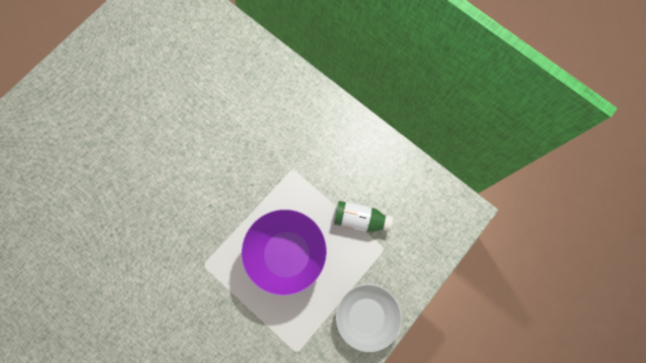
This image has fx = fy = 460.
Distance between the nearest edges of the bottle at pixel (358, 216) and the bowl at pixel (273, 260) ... 39 mm
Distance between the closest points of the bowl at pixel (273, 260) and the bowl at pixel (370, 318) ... 62 mm
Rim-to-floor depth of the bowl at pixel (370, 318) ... 33 mm
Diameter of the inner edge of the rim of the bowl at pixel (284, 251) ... 152 mm
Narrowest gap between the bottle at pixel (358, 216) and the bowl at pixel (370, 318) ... 99 mm
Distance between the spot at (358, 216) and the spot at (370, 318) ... 197 mm
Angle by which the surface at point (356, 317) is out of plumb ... 90 degrees
